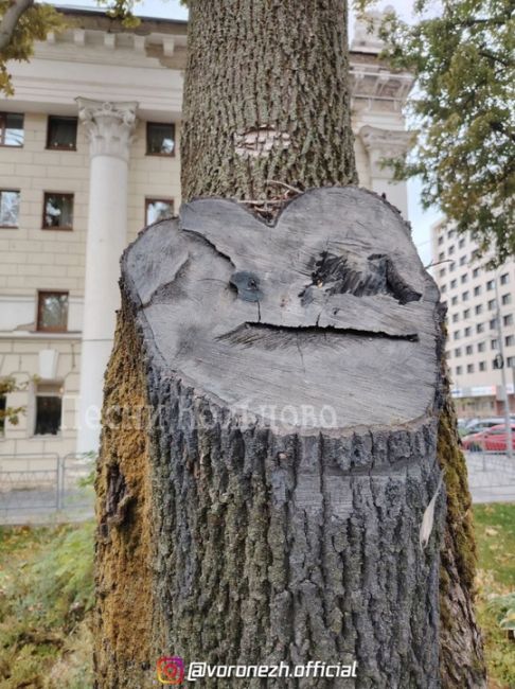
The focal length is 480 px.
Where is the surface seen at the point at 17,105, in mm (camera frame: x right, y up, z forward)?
(-5820, 5794, 11641)

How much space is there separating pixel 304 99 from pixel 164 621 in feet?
6.57

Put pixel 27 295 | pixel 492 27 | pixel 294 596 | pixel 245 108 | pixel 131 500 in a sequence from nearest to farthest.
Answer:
pixel 294 596, pixel 131 500, pixel 245 108, pixel 492 27, pixel 27 295

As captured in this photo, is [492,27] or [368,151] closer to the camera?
[492,27]

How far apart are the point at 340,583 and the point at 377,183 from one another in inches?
523

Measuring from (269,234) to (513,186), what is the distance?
8.30 metres

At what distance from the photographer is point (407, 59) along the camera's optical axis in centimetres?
865

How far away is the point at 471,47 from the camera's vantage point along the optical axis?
24.7 ft

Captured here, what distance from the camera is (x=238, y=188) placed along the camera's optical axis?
1.93 m

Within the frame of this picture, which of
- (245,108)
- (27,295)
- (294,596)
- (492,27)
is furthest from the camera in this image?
(27,295)

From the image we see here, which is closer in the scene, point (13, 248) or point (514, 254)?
point (514, 254)

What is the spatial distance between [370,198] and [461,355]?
59.6 m

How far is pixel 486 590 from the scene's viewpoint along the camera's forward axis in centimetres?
389

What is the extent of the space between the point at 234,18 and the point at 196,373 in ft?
6.29

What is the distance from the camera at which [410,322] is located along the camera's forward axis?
118cm

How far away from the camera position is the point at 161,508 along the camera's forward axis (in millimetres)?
1146

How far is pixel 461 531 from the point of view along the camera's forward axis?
1574 mm

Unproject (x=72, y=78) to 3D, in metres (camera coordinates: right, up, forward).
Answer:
(-4.43, 6.35, 11.49)

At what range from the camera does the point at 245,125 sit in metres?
2.03

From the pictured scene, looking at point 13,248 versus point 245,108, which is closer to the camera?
point 245,108

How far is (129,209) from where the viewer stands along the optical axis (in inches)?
478

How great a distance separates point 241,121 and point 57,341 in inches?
411

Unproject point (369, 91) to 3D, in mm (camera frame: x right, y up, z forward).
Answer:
(2974, 6724, 12773)
